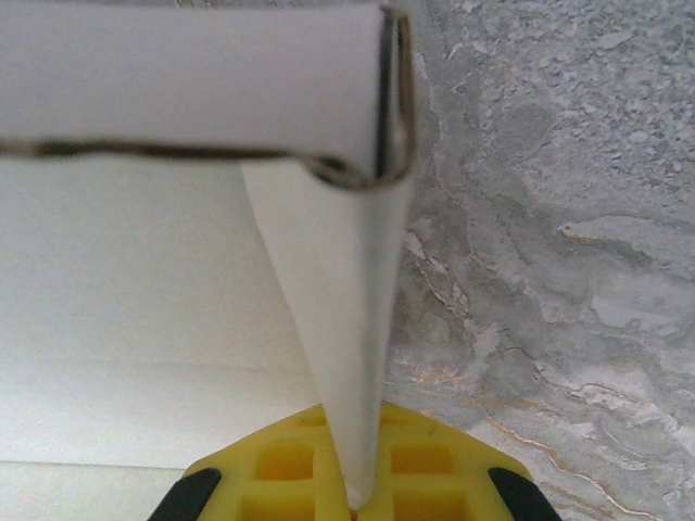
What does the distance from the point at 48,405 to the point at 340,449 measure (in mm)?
109

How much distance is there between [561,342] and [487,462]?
5.3cm

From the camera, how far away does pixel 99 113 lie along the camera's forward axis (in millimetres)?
96

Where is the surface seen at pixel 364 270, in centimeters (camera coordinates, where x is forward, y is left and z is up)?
(9.1, -0.3, -0.2)

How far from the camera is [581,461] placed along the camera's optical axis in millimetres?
115

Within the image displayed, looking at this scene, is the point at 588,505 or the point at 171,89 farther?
the point at 588,505

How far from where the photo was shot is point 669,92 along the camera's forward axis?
0.086 meters

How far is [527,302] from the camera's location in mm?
104

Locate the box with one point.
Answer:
(348, 326)

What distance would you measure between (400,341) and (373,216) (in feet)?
0.126

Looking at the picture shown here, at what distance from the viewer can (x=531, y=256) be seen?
10.0 centimetres

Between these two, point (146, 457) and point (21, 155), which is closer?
point (21, 155)

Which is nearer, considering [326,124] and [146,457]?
[326,124]

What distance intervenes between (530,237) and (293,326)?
6.2cm

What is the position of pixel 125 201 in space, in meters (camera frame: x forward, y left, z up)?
(0.102, 0.054, 0.014)

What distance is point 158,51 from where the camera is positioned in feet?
0.304

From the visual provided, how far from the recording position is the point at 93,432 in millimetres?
130

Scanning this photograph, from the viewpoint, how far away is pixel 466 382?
0.113 m
